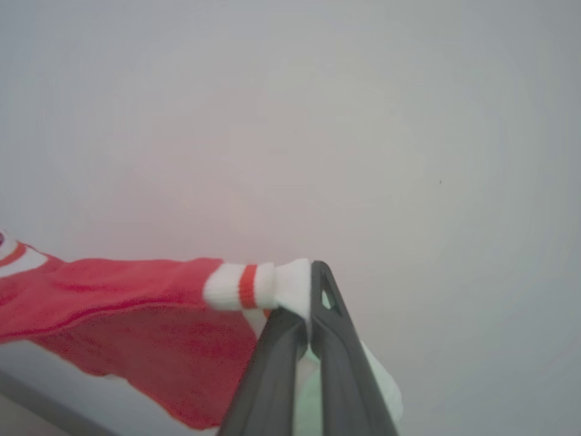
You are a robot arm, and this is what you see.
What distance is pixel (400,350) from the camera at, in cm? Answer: 30.0 cm
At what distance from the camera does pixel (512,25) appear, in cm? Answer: 27.6 cm
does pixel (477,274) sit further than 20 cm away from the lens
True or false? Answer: true
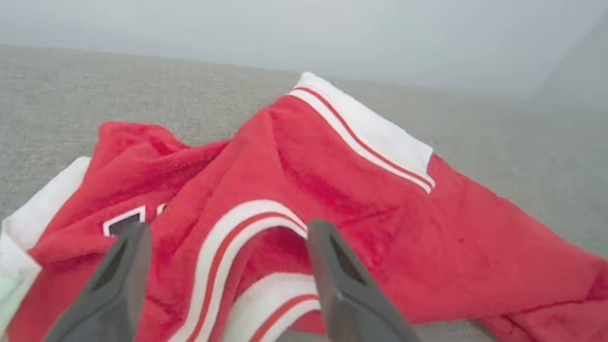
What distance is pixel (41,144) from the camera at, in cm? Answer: 24.6 cm
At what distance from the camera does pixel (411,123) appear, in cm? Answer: 38.0 cm
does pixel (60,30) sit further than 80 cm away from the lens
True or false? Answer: false
